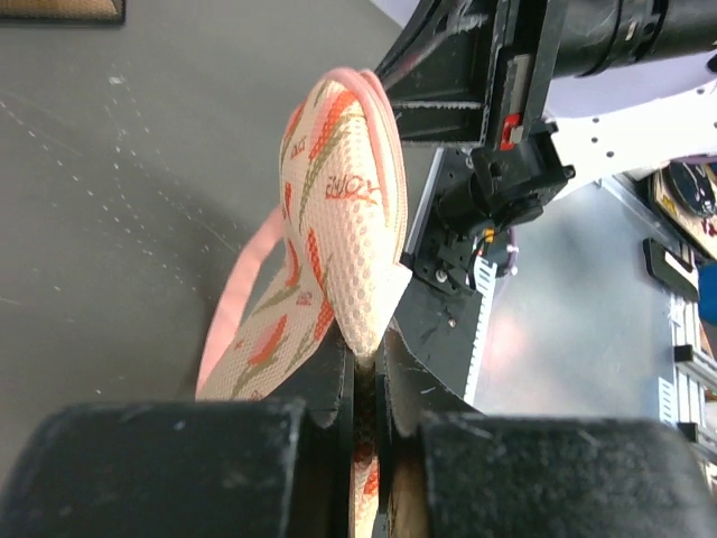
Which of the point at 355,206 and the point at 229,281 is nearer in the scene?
the point at 355,206

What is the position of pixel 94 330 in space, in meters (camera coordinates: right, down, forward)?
(-0.193, 0.043, 0.310)

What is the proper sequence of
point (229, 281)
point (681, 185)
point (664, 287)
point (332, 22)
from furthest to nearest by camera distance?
point (681, 185) > point (664, 287) > point (332, 22) > point (229, 281)

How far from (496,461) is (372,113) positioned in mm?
97

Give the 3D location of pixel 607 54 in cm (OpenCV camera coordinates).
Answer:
(11.8, -10.4, 20.9)

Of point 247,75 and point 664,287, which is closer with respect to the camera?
point 247,75

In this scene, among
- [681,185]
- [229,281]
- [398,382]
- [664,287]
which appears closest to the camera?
[398,382]

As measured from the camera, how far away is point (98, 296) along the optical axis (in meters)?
0.32

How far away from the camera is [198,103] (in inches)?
15.91

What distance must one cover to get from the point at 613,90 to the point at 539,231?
0.852 feet

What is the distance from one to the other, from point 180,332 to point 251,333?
0.19 meters

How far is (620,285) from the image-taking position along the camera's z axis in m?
0.68

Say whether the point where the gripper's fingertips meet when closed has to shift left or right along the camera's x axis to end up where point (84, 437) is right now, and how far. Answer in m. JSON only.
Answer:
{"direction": "left", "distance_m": 0.022}

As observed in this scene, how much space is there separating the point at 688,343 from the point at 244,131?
781 millimetres

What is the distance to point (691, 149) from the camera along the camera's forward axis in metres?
0.40

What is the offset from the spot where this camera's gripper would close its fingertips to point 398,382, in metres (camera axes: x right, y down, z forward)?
(0.006, 0.003, -0.062)

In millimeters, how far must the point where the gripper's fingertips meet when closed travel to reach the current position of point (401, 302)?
308

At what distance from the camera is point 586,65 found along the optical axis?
21.5 cm

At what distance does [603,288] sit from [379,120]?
25.70 inches

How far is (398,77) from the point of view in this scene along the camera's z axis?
0.700ft

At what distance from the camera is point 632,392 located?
615 mm

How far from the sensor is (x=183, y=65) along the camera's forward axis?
1.333ft

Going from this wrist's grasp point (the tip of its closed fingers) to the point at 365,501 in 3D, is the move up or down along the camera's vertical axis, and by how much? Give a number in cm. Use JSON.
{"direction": "down", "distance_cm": 4.4}

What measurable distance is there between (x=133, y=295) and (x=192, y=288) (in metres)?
0.04

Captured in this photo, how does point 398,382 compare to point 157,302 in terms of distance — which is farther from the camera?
point 157,302

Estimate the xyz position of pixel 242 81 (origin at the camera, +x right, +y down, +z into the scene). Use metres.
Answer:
(-0.122, -0.189, 0.436)

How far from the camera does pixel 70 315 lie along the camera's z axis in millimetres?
304
